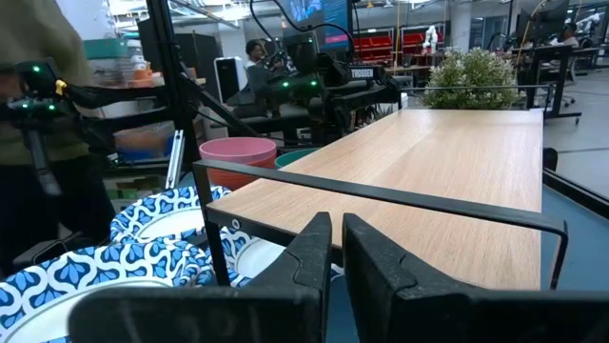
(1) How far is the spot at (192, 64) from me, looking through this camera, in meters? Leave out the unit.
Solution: 3.572
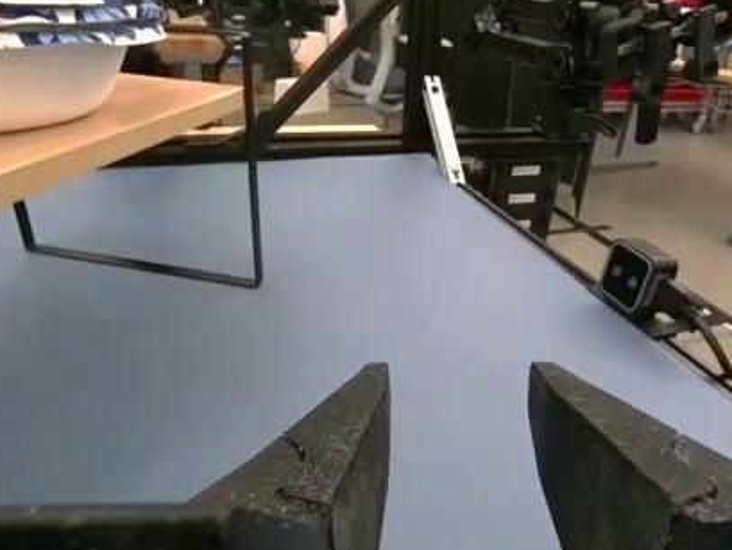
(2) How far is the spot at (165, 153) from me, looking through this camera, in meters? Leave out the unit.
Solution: 0.734
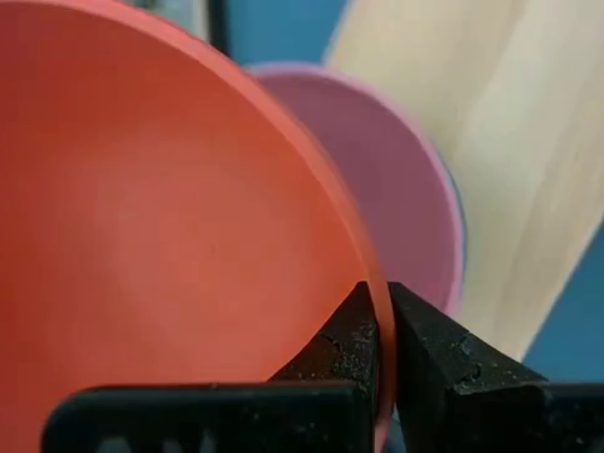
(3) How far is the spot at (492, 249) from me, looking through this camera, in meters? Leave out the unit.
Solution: 0.236
